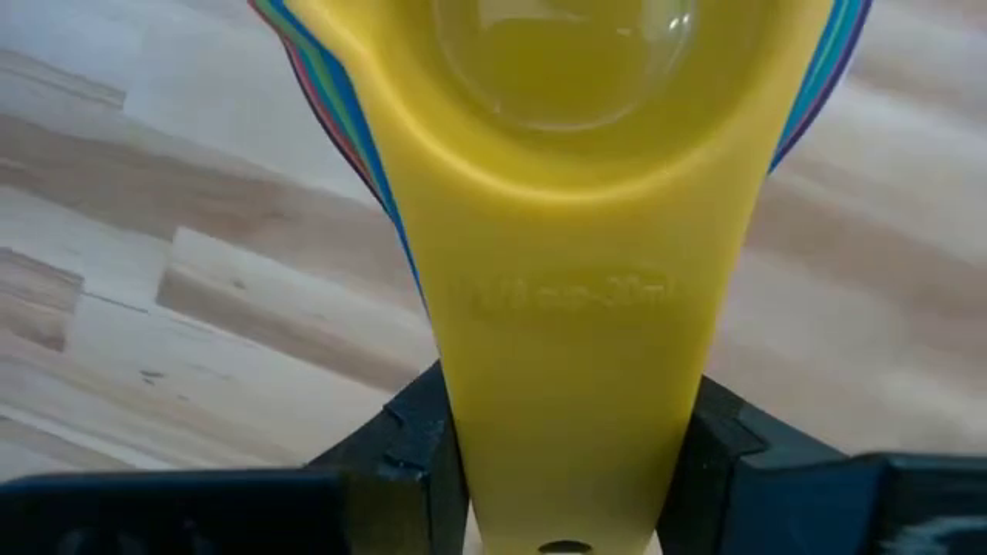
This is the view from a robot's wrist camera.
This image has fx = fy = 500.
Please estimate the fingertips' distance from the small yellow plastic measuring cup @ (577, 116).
60 mm
